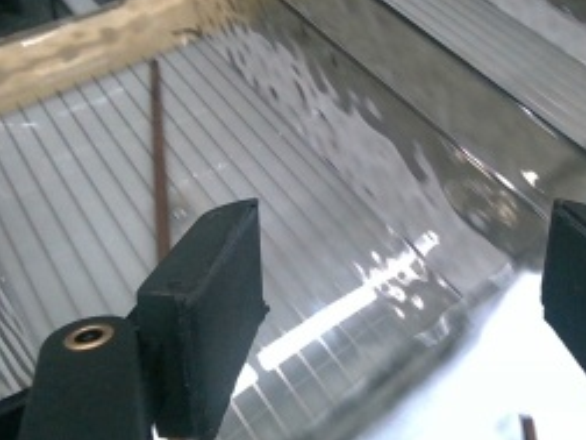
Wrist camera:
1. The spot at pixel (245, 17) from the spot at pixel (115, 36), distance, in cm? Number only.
8.7
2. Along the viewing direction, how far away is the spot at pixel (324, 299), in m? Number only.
0.219
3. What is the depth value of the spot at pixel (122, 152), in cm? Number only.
26.9
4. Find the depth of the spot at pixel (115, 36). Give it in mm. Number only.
298
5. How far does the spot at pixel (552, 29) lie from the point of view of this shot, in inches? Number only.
12.3
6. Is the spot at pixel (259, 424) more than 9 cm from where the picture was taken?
yes
